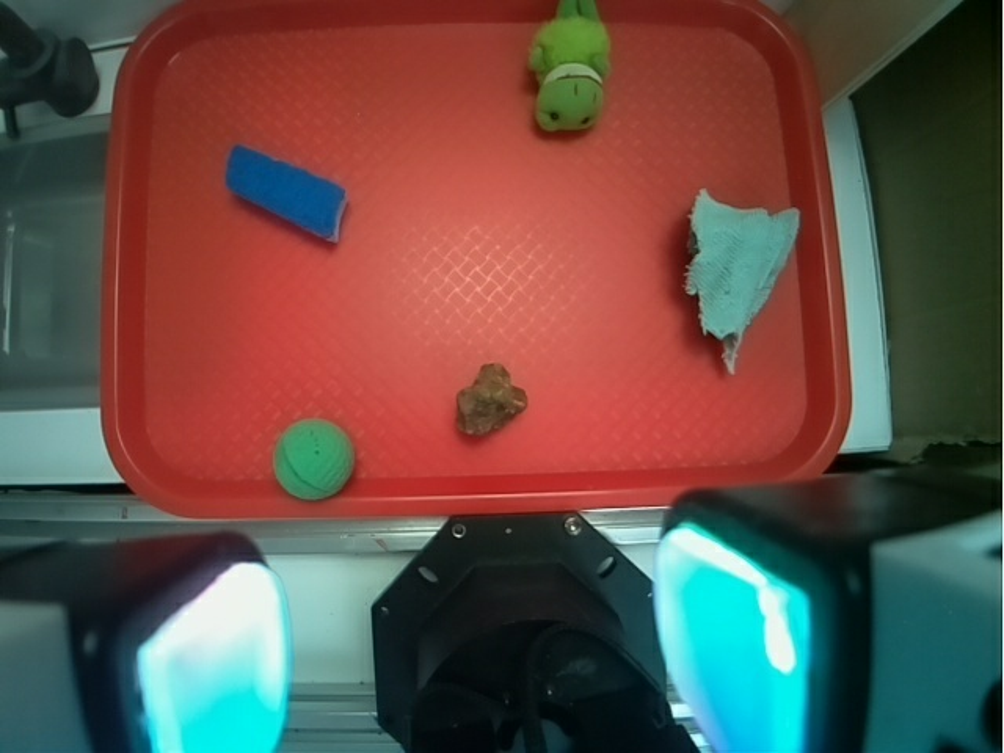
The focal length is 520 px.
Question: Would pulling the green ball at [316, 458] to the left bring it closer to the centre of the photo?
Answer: No.

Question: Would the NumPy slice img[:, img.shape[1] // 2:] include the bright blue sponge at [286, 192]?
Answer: No.

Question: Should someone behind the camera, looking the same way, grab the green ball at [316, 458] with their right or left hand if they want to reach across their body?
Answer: Right.

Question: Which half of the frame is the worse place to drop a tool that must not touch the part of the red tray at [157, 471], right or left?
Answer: Left.

